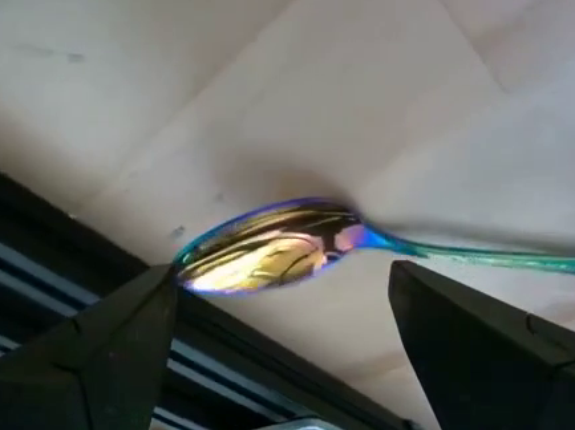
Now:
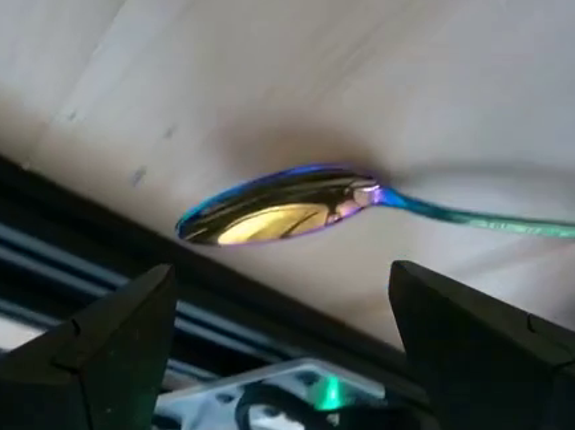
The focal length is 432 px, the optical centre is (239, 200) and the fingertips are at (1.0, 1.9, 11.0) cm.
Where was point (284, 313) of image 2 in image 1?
[290, 371]
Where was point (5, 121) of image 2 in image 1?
[66, 174]
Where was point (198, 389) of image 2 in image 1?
out of view
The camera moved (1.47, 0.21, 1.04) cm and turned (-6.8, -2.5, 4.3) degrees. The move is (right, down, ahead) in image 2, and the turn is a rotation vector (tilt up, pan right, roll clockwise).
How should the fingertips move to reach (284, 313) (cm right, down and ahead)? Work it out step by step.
Same point in image 1: (290, 371)
Lens distortion: small
With the camera's turn undone = (290, 371) rotated by (6.8, 2.5, -4.3) degrees = (317, 310)
Disparity in x = 317 − 284 = 33 px
Pixels from centre = 317 − 239 = 78 px
Depth = (focal length × move right − pixels from centre × move ahead) ÷ disparity = (432 × 1.47 − 78 × 1.04) ÷ 33 = (635.04 − 81.12) ÷ 33 = 553.92 ÷ 33 = 16.8 cm
Right of the camera = (x − centre x) × depth ÷ focal length = (284 − 239) × 16.8 ÷ 432 = 1.8 cm
Down from the camera = (y − centre y) × depth ÷ focal length = (313 − 200) × 16.8 ÷ 432 = 4.4 cm
From the fingertips = (right, down, depth) − fingertips = (1.8, 4.4, 16.8) − (1.0, 1.9, 11.0) = (0.8, 2.5, 5.8) cm
Would the fingertips close on that exact spot? no
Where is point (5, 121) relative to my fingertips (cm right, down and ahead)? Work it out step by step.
Same point in image 1: (66, 174)
Lens distortion: small
With the camera's turn undone = (66, 174) rotated by (6.8, 2.5, -4.3) degrees = (82, 135)
Disparity in x = 82 − 5 = 77 px
Pixels from centre = 82 − 239 = -157 px
Depth = (focal length × move right − pixels from centre × move ahead) ÷ disparity = (432 × 1.47 − (-157) × 1.04) ÷ 77 = (635.04 − (-163.28)) ÷ 77 = 798.32 ÷ 77 = 10.4 cm
Right of the camera = (x − centre x) × depth ÷ focal length = (5 − 239) × 10.4 ÷ 432 = -5.6 cm
Down from the camera = (y − centre y) × depth ÷ focal length = (121 − 200) × 10.4 ÷ 432 = -1.9 cm
From the fingertips = (right, down, depth) − fingertips = (-5.6, -1.9, 10.4) − (1.0, 1.9, 11.0) = (-6.6, -3.8, -0.6) cm
Would the fingertips close on that exact spot? no
